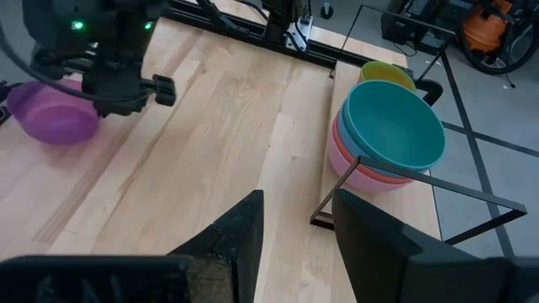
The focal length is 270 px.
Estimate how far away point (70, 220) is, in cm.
36.9
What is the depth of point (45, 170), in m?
0.402
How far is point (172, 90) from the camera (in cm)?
43.9
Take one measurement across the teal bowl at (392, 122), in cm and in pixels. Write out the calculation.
Physical size ~ 15.2 cm
Opposite edges: (343, 107), (445, 141)
Apparent size = sqrt((445 - 343)**2 + (141 - 107)**2) = 108 px
